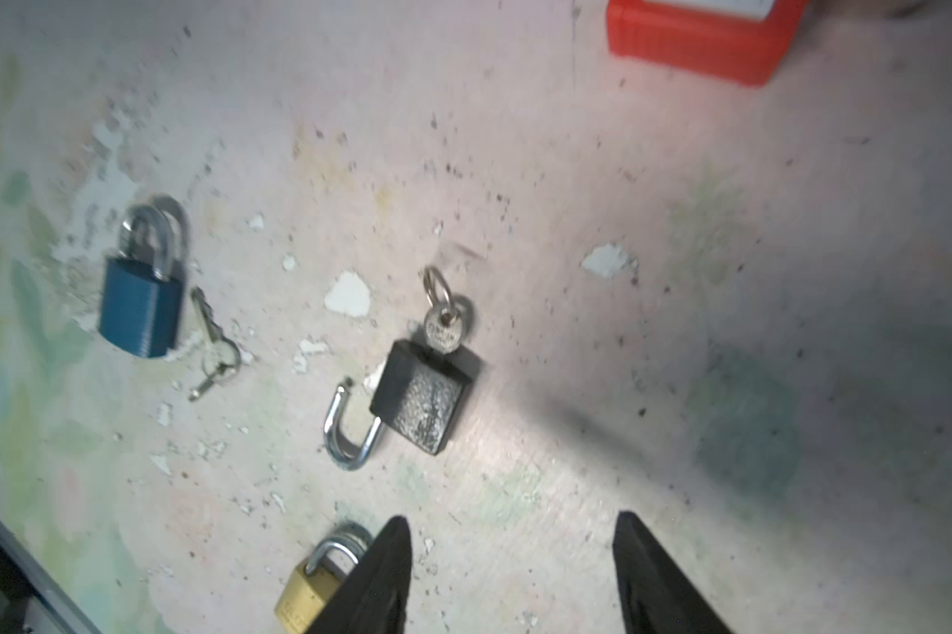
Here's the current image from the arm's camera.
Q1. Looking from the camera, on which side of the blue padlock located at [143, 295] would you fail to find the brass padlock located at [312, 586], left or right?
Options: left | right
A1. left

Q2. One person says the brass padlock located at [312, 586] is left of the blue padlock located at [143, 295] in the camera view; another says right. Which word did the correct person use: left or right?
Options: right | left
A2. right

